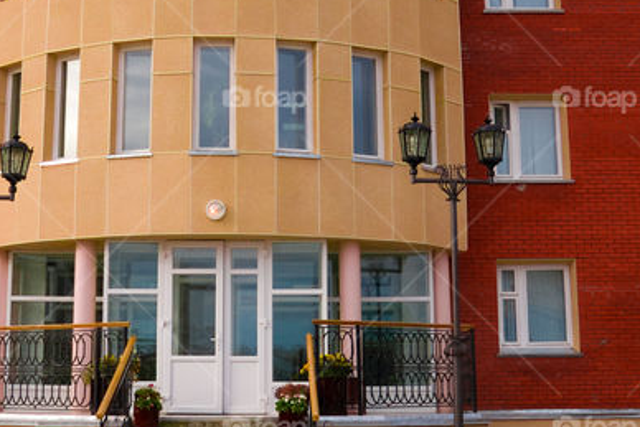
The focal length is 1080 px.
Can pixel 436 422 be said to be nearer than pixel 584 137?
Yes

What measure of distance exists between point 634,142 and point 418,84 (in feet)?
14.6

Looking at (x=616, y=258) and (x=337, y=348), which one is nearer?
(x=337, y=348)

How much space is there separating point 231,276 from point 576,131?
280 inches

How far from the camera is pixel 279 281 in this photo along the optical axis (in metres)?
16.4

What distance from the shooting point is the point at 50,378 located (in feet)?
52.1

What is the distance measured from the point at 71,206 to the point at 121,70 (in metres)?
2.28

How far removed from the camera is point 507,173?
1946cm

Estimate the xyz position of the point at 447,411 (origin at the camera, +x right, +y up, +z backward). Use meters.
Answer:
(1.86, -2.91, -16.43)

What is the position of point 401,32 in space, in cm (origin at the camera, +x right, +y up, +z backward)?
(131, 295, -1748)

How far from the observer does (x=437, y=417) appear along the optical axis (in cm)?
1602

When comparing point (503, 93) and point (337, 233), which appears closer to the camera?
point (337, 233)

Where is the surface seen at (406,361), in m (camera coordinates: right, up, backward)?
(1.26, -2.18, -16.38)

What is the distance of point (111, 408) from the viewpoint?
15.2 m

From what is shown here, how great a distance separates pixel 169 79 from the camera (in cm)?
1612

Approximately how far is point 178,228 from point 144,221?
54 centimetres

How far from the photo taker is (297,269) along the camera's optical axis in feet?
54.3

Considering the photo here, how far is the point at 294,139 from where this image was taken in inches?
648

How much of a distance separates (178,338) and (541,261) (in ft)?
22.2

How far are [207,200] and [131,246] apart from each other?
1.54 meters

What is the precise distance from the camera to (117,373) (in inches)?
573
